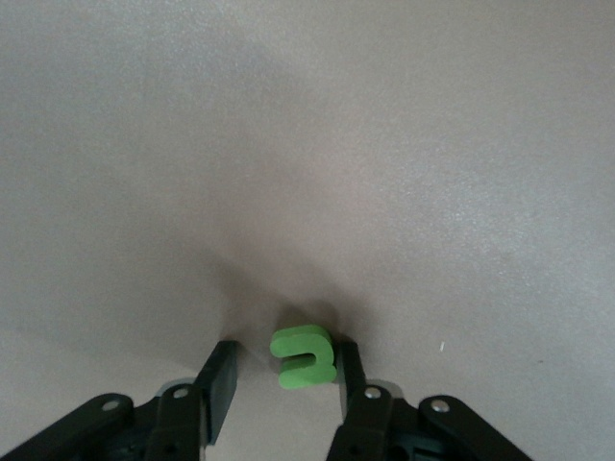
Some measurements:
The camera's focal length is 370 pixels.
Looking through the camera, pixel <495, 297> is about 150 mm away.
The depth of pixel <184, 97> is 134 mm.
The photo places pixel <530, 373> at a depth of 157 mm.
